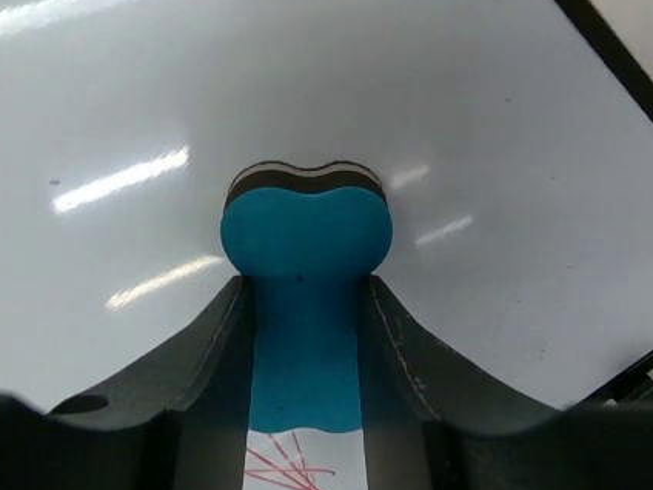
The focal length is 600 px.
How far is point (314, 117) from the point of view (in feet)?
0.481

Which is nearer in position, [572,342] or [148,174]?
[148,174]

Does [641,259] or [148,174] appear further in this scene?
[641,259]

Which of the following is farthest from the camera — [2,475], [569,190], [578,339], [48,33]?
[578,339]

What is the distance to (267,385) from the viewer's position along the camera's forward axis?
0.156 meters

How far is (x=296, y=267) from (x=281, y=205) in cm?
1.6

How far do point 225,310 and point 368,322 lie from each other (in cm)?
2.8

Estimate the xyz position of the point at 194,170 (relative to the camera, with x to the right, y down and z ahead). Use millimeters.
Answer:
(-33, -19, 150)

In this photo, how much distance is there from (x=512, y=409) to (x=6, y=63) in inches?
5.10

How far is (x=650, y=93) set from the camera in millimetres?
151

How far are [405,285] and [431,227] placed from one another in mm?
19

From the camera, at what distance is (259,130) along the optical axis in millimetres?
147

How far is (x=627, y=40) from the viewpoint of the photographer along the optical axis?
21.8cm

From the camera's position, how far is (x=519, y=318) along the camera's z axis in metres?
0.179

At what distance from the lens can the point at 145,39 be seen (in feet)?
0.441

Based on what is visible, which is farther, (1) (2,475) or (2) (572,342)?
(2) (572,342)

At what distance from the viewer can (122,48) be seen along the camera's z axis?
135 mm

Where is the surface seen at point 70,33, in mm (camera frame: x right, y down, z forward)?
(-58, -48, 133)

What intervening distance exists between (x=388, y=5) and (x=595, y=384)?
13.3 centimetres

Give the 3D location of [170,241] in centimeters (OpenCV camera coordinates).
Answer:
(-4.2, -0.1, 15.9)

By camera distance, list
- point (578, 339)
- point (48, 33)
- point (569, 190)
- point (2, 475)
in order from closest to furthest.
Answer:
point (2, 475), point (48, 33), point (569, 190), point (578, 339)

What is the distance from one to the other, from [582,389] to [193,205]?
13.3cm

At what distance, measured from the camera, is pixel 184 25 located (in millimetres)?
134
